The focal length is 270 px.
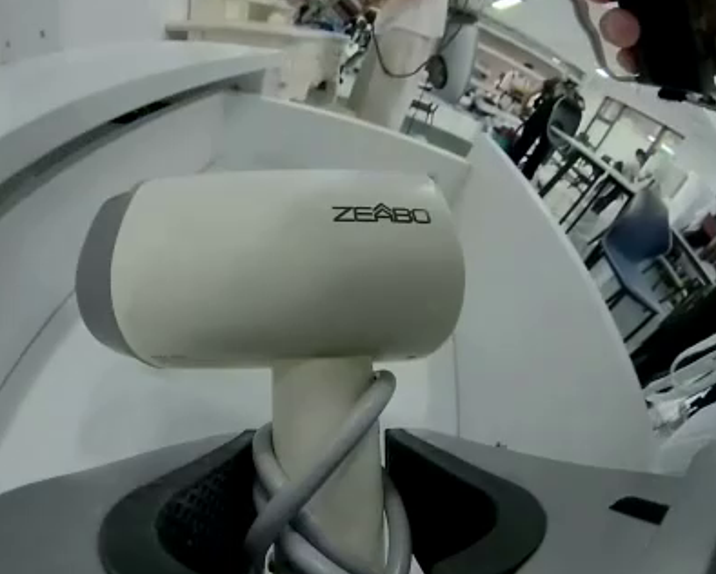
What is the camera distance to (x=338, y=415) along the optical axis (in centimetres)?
8.8

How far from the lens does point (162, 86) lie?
4.34 inches

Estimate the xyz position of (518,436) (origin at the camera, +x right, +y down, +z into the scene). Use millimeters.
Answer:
(83, 74, 121)

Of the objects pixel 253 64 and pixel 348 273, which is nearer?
pixel 348 273

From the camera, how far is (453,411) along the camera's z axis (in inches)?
7.11

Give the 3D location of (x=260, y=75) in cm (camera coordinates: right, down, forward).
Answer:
(-9.7, -23.2, 24.5)

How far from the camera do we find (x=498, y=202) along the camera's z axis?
0.708 ft

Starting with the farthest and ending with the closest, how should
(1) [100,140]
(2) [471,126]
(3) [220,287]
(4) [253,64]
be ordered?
(2) [471,126] > (4) [253,64] > (1) [100,140] > (3) [220,287]

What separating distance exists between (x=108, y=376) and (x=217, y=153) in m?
0.277

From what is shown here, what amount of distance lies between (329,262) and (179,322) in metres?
0.052

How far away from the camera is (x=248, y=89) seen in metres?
0.258

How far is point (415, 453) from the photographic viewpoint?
89 mm

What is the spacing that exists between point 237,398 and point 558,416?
0.163 m

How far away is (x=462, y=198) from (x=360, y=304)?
0.259 meters

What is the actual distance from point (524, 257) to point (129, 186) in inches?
11.60

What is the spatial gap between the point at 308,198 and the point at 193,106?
9.34 inches

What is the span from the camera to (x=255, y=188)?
0.085 meters

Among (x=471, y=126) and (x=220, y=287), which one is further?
(x=471, y=126)

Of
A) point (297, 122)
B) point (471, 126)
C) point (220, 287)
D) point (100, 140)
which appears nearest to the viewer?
point (220, 287)

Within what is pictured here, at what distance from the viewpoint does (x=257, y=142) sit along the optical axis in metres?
0.285

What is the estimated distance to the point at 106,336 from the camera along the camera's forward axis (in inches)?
2.90

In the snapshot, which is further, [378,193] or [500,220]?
[500,220]

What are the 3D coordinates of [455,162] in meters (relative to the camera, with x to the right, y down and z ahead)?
(0.109, -0.136, 0.288)
